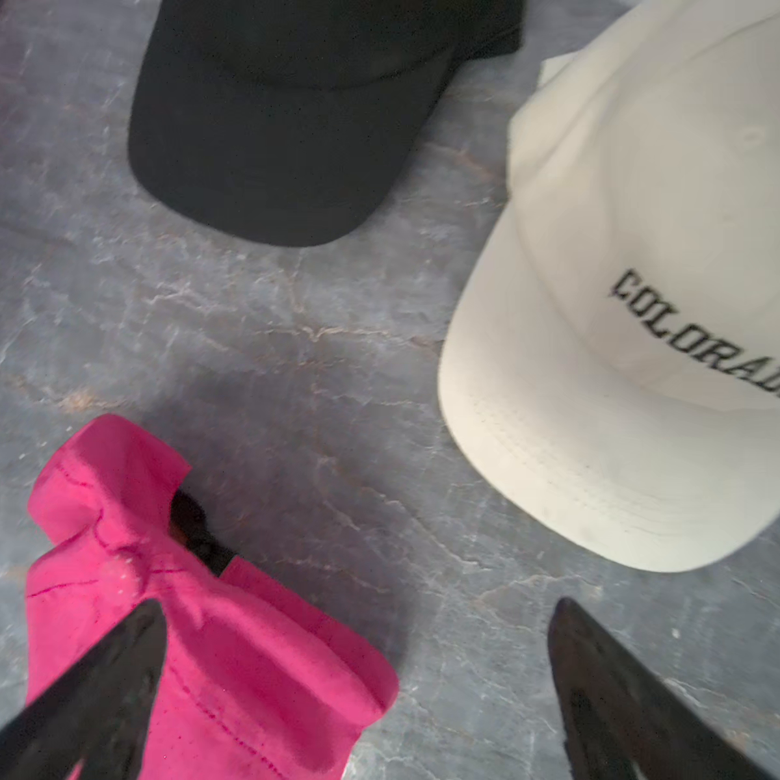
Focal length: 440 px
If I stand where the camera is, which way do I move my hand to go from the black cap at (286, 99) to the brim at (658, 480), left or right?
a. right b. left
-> a
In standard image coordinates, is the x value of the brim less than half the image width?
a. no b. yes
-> a
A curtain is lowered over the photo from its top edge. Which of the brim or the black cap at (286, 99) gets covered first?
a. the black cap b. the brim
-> a
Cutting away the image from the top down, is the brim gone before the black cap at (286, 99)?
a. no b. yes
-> a
